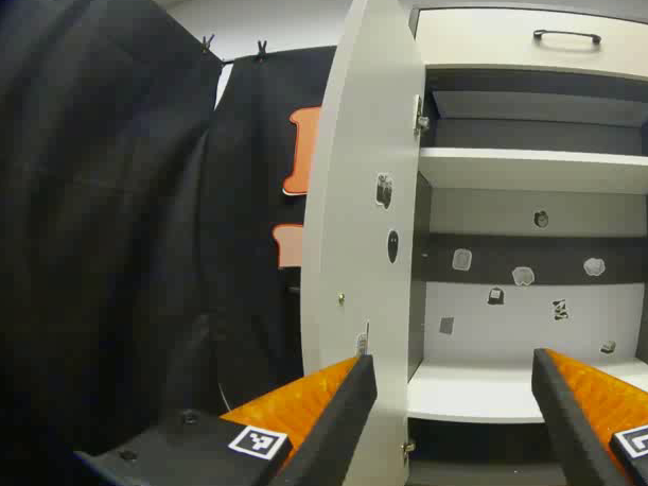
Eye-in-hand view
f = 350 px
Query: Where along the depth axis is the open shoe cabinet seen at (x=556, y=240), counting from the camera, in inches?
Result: That's 21.7 in.
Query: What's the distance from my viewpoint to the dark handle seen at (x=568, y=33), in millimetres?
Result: It's roughly 329 mm from the lens.
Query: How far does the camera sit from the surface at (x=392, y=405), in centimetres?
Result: I'd say 40.0 cm.
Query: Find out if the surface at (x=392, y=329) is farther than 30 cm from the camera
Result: Yes.
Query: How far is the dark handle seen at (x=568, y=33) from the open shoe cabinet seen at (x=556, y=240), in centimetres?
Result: 45.4 cm
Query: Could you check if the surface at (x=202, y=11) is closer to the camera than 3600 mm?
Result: Yes.
